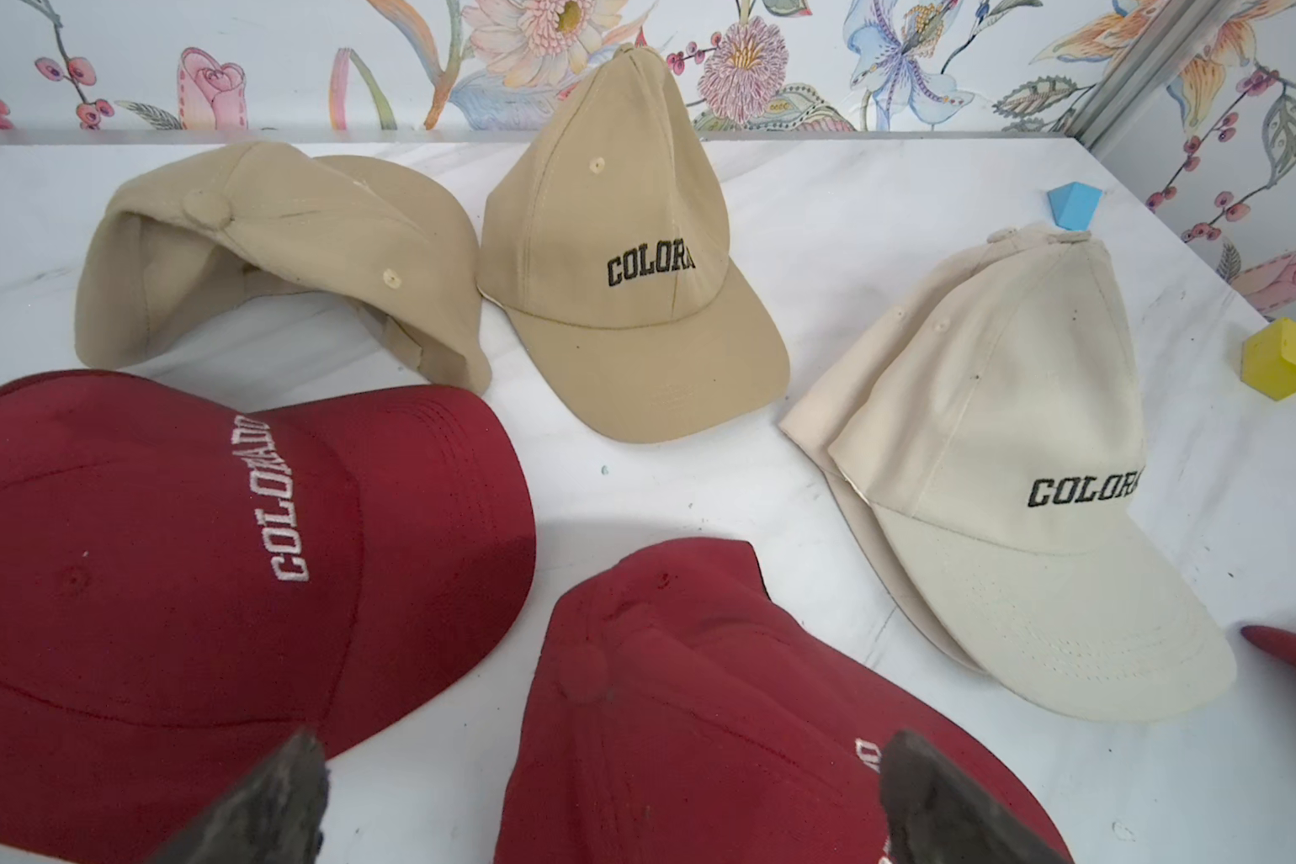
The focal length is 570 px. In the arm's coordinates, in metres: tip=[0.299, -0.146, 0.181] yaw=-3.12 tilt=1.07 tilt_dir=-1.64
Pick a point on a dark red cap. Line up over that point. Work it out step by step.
Dark red cap: pixel (140, 579)
Spot straight below the gripper: (559, 803)
Error right in the picture ~ -0.137 m
Error up in the picture ~ 0.057 m
Picture right, in the arm's axes = (cos(yaw), sin(yaw)) = (cos(-3.12), sin(-3.12)) = (-1.000, -0.022)
Picture up, in the arm's axes = (-sin(yaw), cos(yaw)) = (0.022, -1.000)
Move = error right * picture right + error up * picture up = -0.137 * (-1.000, -0.022) + 0.057 * (0.022, -1.000) = (0.138, -0.054) m
Target = tip + move = (0.299, -0.146) + (0.138, -0.054) = (0.437, -0.200) m
Length of the move = sqrt(0.138**2 + (-0.054)**2) = 0.148 m
Already lined up (within 0.02 m)? 0.148 >= 0.02, so no
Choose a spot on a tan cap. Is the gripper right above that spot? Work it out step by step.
Tan cap: pixel (645, 326)
Spot straight below the gripper: (559, 803)
Error right in the picture ~ 0.047 m
Error up in the picture ~ 0.246 m
Picture right, in the arm's axes = (cos(yaw), sin(yaw)) = (cos(-3.12), sin(-3.12)) = (-1.000, -0.022)
Picture up, in the arm's axes = (-sin(yaw), cos(yaw)) = (0.022, -1.000)
Move = error right * picture right + error up * picture up = 0.047 * (-1.000, -0.022) + 0.246 * (0.022, -1.000) = (-0.042, -0.247) m
Target = tip + move = (0.299, -0.146) + (-0.042, -0.247) = (0.257, -0.393) m
Length of the move = sqrt((-0.042)**2 + (-0.247)**2) = 0.251 m
Lined up (within 0.02 m)? 0.251 >= 0.02, so no
